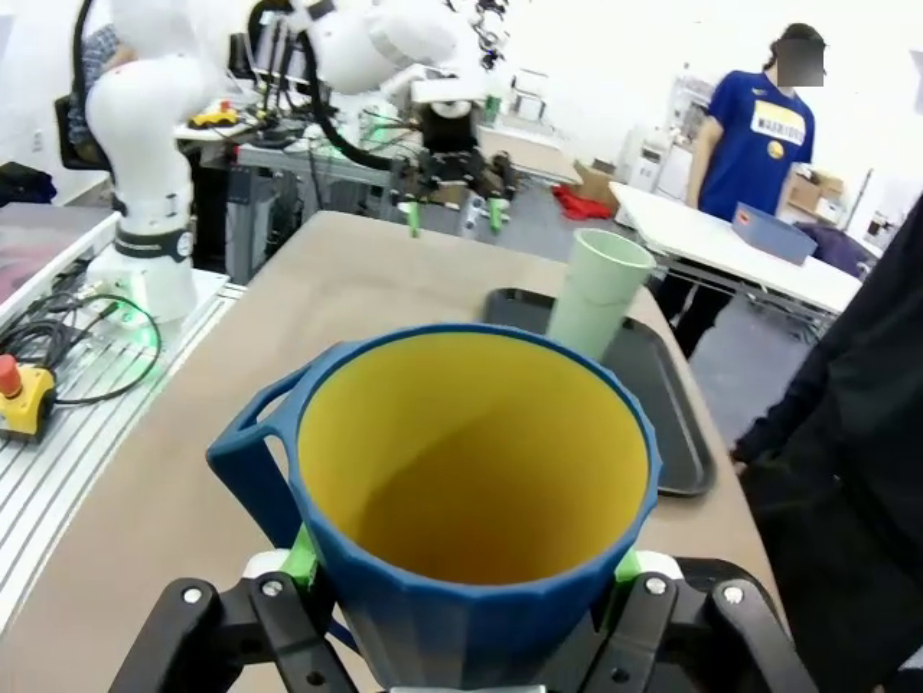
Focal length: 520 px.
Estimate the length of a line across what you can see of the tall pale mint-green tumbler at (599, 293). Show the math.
Physical size ≈ 7.3 cm
Edges: (566, 277), (628, 308)
Size in pixels = √((628 − 566)² + (308 − 277)²) = 69 px
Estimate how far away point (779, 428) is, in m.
0.652
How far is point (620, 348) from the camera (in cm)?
68.4
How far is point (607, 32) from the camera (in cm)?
371.0
